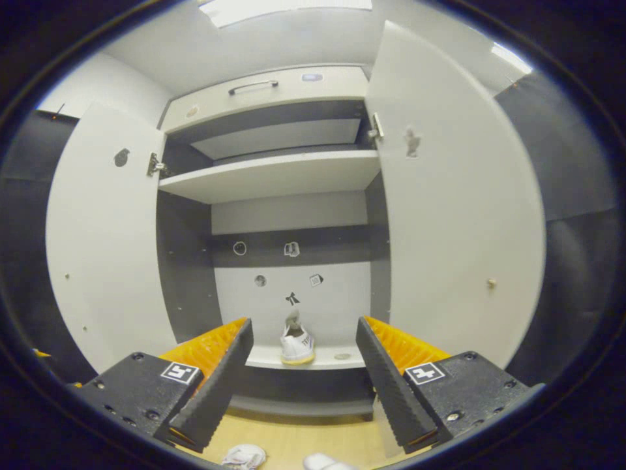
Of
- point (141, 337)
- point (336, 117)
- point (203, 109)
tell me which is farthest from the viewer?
point (336, 117)

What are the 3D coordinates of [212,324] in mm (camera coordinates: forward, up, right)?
(563, -327, -324)

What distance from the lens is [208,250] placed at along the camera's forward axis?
2.045ft

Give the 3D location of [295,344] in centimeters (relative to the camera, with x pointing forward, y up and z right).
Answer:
(34.3, -23.4, -3.1)

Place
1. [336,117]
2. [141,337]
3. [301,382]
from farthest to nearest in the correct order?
[301,382] > [336,117] > [141,337]

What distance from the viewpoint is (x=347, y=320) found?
0.641 metres

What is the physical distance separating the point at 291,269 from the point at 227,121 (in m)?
0.513

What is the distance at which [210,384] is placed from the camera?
0.057 m

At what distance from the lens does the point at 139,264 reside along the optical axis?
30.1cm

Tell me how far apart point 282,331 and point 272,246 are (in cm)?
33.8

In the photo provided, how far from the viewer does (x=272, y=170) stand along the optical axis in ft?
1.282

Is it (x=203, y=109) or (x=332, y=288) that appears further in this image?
(x=332, y=288)

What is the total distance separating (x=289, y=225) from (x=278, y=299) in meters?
0.280

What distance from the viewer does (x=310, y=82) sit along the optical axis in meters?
0.323

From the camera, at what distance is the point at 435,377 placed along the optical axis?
0.179 feet

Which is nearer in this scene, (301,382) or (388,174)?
(388,174)

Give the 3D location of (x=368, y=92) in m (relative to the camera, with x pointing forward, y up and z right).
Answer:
(0.312, 0.321, 0.116)

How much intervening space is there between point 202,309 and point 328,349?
38.8cm

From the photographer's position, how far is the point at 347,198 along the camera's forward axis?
0.665 meters

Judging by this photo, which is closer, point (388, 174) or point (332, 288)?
point (388, 174)

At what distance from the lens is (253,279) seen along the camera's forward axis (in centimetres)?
65.7

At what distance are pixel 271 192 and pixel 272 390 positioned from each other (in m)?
0.702

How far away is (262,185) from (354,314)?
533mm
